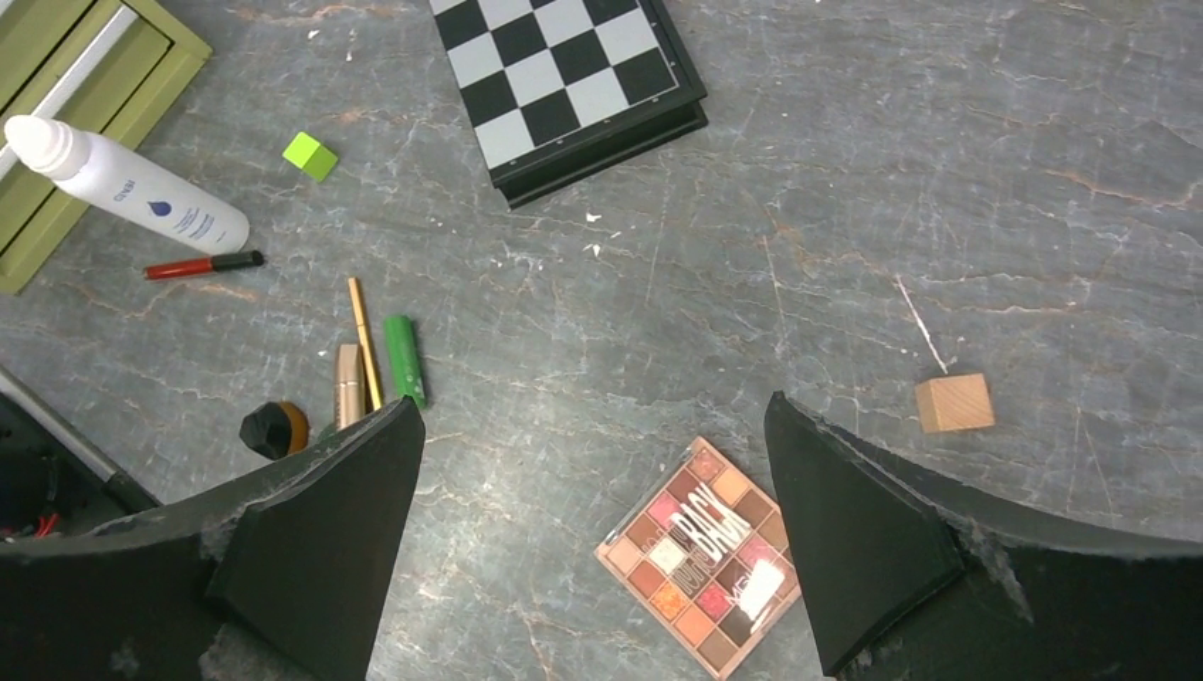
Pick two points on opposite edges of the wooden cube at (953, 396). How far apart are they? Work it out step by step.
Physical size ≈ 3.0 cm
Edge pixels: (951, 377), (957, 430)
Size in the image = √((957 − 951)² + (430 − 377)²) = 53 px
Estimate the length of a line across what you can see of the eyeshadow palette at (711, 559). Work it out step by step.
Physical size ≈ 10.3 cm
Edge pixels: (647, 500), (777, 621)
Size in the image = √((777 − 647)² + (621 − 500)²) = 178 px
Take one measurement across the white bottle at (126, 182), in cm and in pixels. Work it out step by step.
Physical size ≈ 4.3 cm
Edge pixels: (112, 213), (139, 154)
Size in the image = √((139 − 112)² + (213 − 154)²) = 65 px
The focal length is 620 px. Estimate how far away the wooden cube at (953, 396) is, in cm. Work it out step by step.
Distance from the camera = focal length × physical size / size in the image = 620 × 3.0 / 53 = 35.1 cm
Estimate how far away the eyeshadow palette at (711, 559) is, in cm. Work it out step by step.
Distance from the camera = focal length × physical size / size in the image = 620 × 10.3 / 178 = 35.9 cm
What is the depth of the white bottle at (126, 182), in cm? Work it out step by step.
Distance from the camera = focal length × physical size / size in the image = 620 × 4.3 / 65 = 41.0 cm
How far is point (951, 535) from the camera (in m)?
0.073
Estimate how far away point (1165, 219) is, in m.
0.375
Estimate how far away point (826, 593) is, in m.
0.111
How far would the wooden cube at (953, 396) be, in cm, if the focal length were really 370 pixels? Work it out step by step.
Distance from the camera = focal length × physical size / size in the image = 370 × 3.0 / 53 = 20.9 cm
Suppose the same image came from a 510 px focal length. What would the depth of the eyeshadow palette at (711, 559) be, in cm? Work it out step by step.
Distance from the camera = focal length × physical size / size in the image = 510 × 10.3 / 178 = 29.5 cm
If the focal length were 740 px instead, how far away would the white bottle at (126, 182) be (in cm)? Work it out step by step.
Distance from the camera = focal length × physical size / size in the image = 740 × 4.3 / 65 = 49.0 cm
